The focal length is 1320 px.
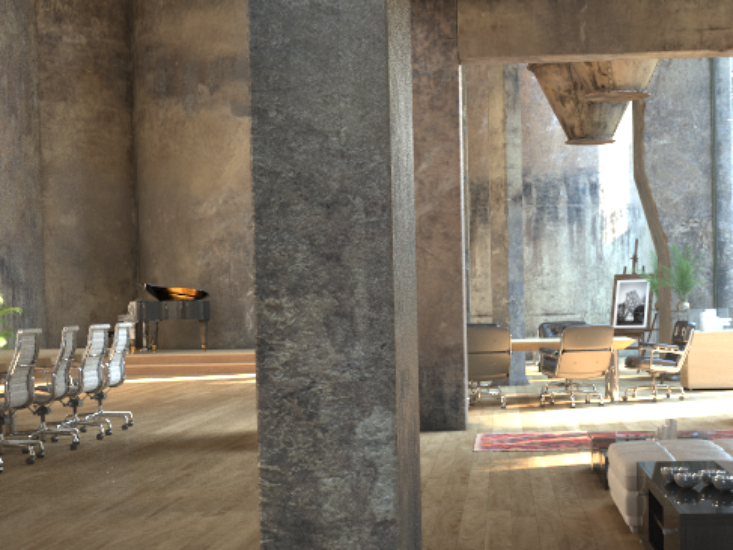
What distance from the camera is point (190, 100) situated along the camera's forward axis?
26003 mm

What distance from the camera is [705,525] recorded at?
15.5ft

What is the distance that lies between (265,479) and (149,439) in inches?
306

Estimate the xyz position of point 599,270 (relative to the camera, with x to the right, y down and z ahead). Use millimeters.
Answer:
(4492, -84, 25292)

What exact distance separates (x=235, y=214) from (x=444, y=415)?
14.4 m

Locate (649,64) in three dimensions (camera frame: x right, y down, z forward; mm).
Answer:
(3452, -2564, 16108)

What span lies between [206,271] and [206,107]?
3.16m

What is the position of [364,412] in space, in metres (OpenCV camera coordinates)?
(0.00, 0.44, 4.18)

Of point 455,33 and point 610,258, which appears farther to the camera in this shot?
point 610,258

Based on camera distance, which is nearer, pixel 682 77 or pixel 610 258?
pixel 682 77

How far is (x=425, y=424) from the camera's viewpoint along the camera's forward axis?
11.8 meters

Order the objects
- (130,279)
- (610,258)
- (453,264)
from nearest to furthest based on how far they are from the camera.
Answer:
(453,264), (610,258), (130,279)

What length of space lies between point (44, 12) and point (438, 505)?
2113 centimetres

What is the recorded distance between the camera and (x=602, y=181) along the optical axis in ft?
83.3

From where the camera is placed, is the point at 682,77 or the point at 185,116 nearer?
the point at 682,77

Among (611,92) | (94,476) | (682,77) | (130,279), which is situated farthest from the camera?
(130,279)

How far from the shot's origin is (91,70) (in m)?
26.9

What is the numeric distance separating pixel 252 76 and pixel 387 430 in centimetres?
120

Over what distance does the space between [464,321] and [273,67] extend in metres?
7.81

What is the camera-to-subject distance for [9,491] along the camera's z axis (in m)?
8.57

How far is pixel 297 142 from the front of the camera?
422 cm

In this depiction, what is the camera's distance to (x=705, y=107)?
17978 mm

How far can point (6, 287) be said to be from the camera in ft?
79.7
